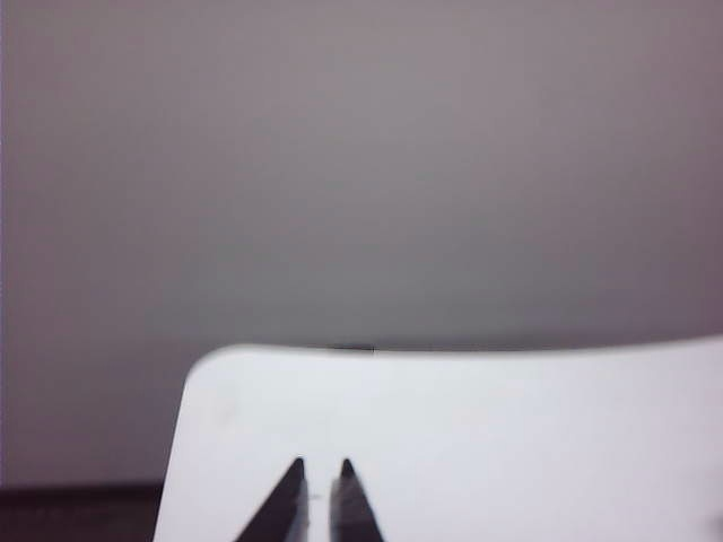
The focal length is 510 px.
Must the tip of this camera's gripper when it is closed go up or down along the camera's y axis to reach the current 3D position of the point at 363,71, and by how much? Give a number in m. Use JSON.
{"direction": "up", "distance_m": 0.300}

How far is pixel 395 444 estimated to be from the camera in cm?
41.7

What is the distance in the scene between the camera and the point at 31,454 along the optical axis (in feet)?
3.33

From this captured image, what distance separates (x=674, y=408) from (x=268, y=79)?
58.9 centimetres

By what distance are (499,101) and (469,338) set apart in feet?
1.43

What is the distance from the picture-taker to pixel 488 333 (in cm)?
95.6

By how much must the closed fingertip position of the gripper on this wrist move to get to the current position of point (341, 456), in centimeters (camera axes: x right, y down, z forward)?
(-1.4, 10.7, 30.9)

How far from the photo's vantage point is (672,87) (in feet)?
2.39

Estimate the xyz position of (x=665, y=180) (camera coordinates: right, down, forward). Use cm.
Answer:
(46.4, -14.5, 81.2)

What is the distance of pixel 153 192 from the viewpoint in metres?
0.73

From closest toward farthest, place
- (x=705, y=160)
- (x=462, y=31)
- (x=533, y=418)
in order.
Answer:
1. (x=533, y=418)
2. (x=462, y=31)
3. (x=705, y=160)

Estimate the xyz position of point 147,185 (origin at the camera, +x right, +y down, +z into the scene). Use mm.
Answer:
(-316, -122, 727)

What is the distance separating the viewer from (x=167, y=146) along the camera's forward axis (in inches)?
27.51

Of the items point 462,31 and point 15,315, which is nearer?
point 462,31

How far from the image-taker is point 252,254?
808 mm

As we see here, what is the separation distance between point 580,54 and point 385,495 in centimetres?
61.0

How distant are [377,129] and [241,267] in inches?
12.08

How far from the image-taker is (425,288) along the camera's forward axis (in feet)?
2.90

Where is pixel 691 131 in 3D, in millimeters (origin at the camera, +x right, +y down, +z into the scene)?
(479, -211, 769)

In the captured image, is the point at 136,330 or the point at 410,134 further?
the point at 136,330

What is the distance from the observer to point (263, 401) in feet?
1.47

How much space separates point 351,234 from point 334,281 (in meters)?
0.10

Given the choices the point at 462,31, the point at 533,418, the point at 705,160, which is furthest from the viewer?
the point at 705,160

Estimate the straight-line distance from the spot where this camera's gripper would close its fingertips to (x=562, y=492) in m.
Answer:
0.36

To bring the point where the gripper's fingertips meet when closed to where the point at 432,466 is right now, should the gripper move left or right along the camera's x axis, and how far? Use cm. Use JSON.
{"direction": "right", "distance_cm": 5.7}

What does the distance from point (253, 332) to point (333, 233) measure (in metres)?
0.24
